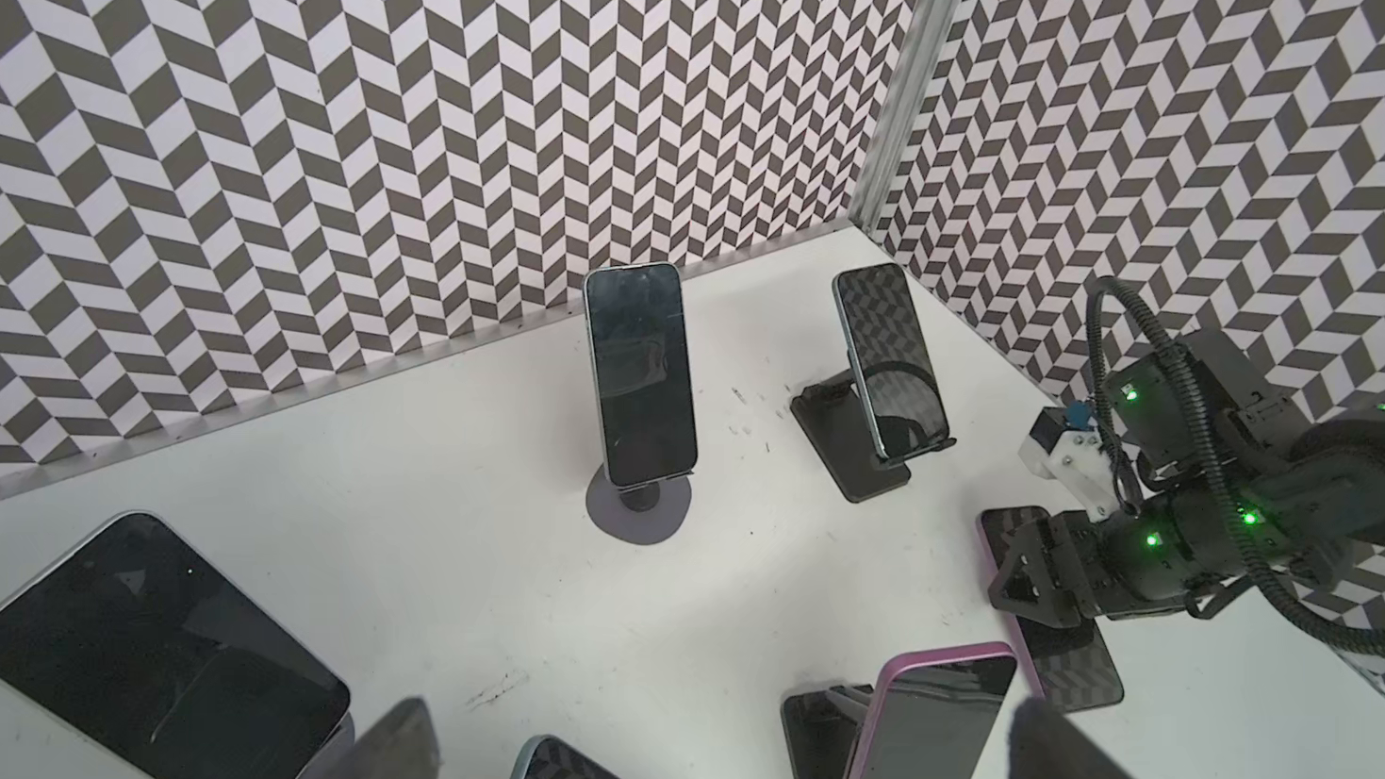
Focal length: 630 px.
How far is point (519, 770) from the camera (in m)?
0.256
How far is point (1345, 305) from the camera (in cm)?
53.9
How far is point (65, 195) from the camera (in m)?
0.390
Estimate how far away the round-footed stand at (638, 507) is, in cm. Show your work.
True span ≈ 8.2 cm
Opposite edges: (586, 502), (687, 513)
Span in pixels = √((687 − 586)² + (513 − 502)²) = 102 px
Distance = focal length × true span ÷ span in pixels = 630 × 8.2 ÷ 102 = 50.6 cm
